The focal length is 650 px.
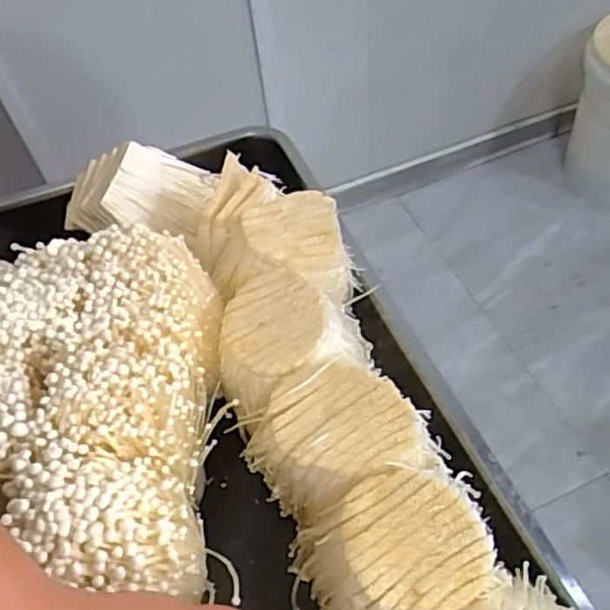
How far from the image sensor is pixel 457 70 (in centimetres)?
135.4

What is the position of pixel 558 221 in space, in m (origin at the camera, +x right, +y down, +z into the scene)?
(0.571, -0.185, 1.462)

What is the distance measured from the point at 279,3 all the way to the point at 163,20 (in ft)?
1.046

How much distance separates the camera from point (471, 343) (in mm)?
1286

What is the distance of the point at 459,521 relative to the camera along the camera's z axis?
34.7cm

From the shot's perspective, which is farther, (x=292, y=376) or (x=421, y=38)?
(x=421, y=38)

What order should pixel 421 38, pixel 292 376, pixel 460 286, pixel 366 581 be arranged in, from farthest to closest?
pixel 460 286 > pixel 421 38 > pixel 292 376 > pixel 366 581

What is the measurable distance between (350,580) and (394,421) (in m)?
0.095

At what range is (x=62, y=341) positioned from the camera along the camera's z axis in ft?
1.366

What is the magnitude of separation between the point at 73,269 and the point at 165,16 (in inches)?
22.77

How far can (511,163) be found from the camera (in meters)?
1.624

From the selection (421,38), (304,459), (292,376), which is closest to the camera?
(304,459)

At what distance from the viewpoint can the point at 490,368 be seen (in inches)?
49.48

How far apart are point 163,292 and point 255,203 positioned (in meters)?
0.121

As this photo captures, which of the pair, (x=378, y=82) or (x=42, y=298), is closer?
(x=42, y=298)

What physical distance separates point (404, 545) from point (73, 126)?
2.625ft

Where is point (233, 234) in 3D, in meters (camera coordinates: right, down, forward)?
(-0.057, -0.055, 0.529)

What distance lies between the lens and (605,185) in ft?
5.000

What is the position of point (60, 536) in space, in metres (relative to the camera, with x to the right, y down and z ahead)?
(-0.129, 0.122, 0.340)

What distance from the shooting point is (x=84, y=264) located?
0.456 metres

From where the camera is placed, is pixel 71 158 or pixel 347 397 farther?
pixel 71 158

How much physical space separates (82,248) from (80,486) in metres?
0.180

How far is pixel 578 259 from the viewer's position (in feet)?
4.603
